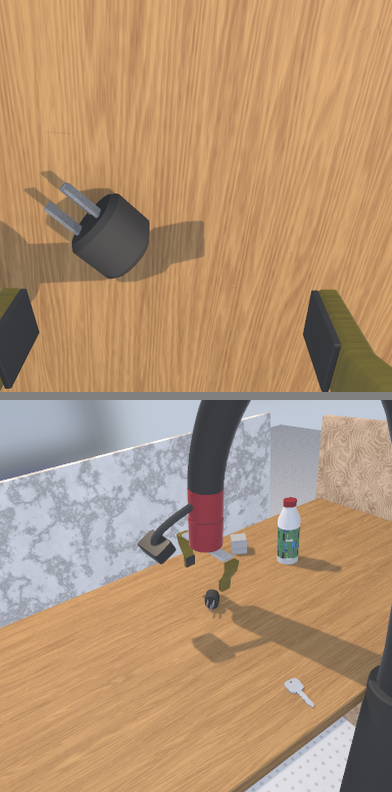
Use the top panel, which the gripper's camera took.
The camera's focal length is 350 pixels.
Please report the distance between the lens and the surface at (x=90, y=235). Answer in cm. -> 14.4 cm, roughly.
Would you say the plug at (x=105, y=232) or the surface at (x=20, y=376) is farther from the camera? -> The surface at (x=20, y=376) is the more distant one.
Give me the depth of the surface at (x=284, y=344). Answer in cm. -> Roughly 23.2 cm.
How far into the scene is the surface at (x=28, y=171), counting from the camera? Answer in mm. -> The camera is 167 mm from the surface at (x=28, y=171).
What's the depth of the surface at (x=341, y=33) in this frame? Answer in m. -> The camera is 0.152 m from the surface at (x=341, y=33).
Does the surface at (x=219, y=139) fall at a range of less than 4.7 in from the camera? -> No.
